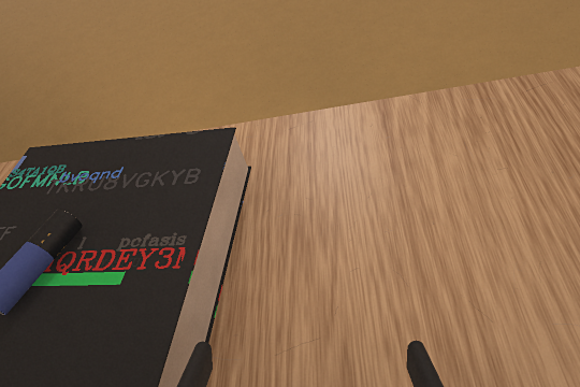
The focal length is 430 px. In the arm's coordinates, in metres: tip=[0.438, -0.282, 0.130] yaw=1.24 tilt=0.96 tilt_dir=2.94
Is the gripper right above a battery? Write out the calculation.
Battery: pixel (29, 262)
Going straight down, the gripper lands: below the image
Error right in the image ≈ -0.125 m
Error up in the image ≈ 0.049 m
Image right, in the arm's axes = (cos(yaw), sin(yaw)) = (cos(1.24), sin(1.24)) = (0.325, 0.946)
Image up, in the arm's axes = (-sin(yaw), cos(yaw)) = (-0.946, 0.325)
Move = error right * image right + error up * image up = -0.125 * (0.325, 0.946) + 0.049 * (-0.946, 0.325) = (-0.087, -0.102) m
New position = tip + move = (0.438, -0.282) + (-0.087, -0.102) = (0.351, -0.384) m
Length of the move = sqrt((-0.087)^2 + (-0.102)^2) = 0.134 m
Lined up (within 0.02 m)? 0.134 >= 0.02, so no
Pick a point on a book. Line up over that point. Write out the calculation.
Book: pixel (112, 269)
Going straight down, the gripper lands: below the image
Error right in the image ≈ -0.091 m
Error up in the image ≈ 0.048 m
Image right, in the arm's axes = (cos(yaw), sin(yaw)) = (cos(1.24), sin(1.24)) = (0.325, 0.946)
Image up, in the arm's axes = (-sin(yaw), cos(yaw)) = (-0.946, 0.325)
Move = error right * image right + error up * image up = -0.091 * (0.325, 0.946) + 0.048 * (-0.946, 0.325) = (-0.075, -0.070) m
New position = tip + move = (0.438, -0.282) + (-0.075, -0.070) = (0.363, -0.352) m
Length of the move = sqrt((-0.075)^2 + (-0.070)^2) = 0.103 m
Lined up before moving (within 0.02 m)? 0.103 >= 0.02, so no
